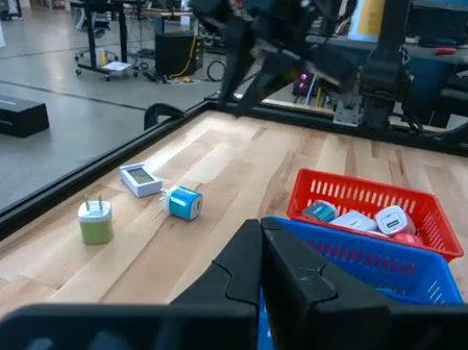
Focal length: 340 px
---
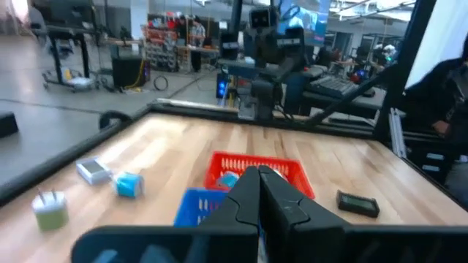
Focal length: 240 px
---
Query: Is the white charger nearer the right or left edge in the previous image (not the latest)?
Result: right
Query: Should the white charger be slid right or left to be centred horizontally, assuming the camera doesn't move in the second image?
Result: right
